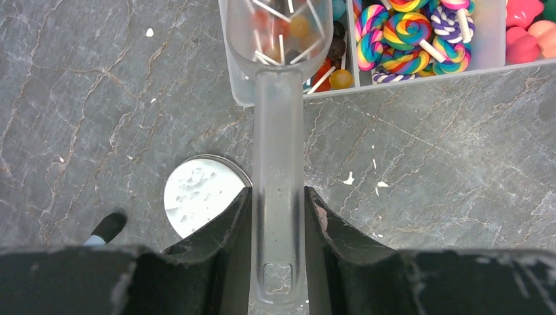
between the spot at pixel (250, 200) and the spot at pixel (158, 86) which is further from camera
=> spot at pixel (158, 86)
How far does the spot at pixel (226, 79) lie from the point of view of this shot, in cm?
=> 22.8
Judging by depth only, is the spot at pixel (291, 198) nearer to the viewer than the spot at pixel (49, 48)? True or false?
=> true
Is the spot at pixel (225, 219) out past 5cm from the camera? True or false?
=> true
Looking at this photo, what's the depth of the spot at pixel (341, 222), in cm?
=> 9.8
